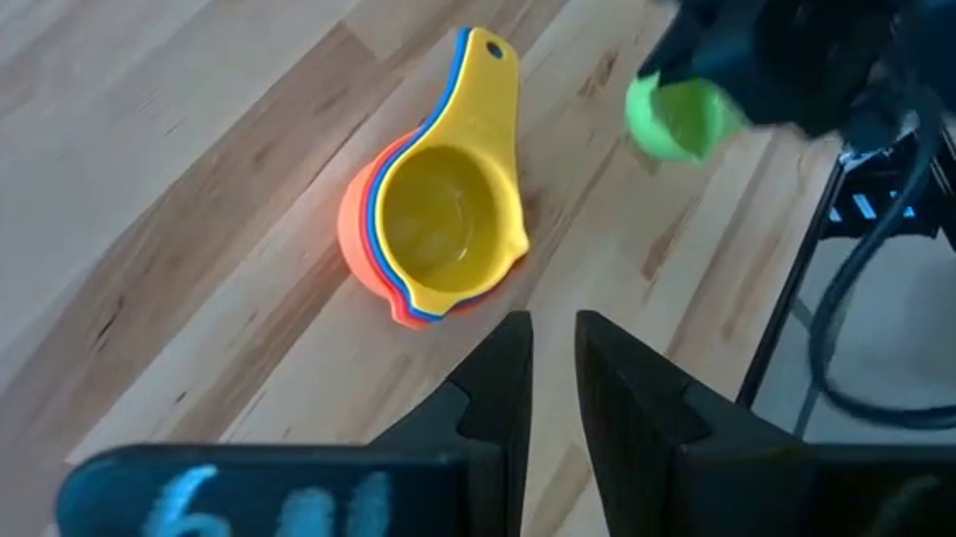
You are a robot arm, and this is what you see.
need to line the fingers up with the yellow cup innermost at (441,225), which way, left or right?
Left.
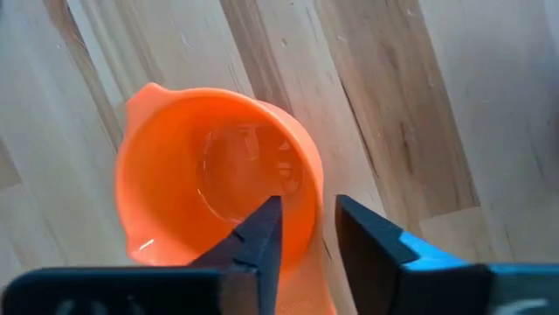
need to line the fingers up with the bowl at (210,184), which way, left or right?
Left.
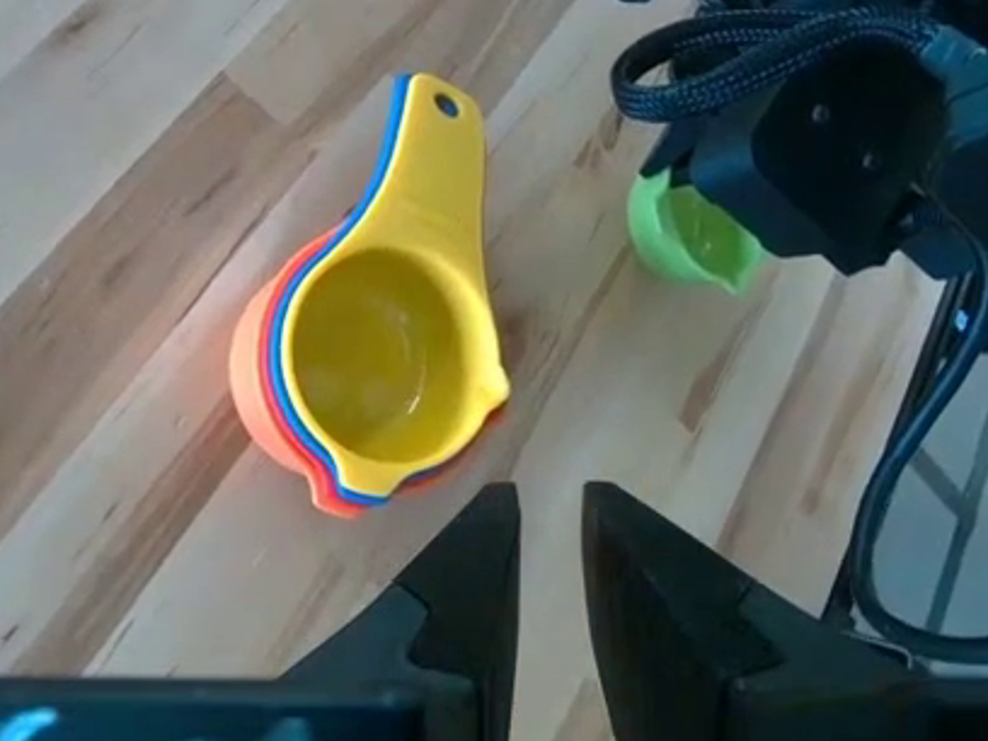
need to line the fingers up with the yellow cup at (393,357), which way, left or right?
Left.
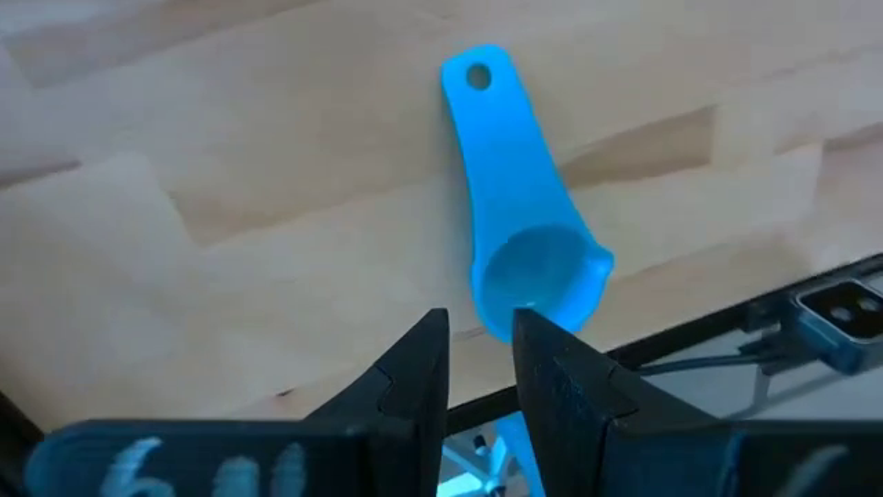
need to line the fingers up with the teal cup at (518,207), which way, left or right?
Right.
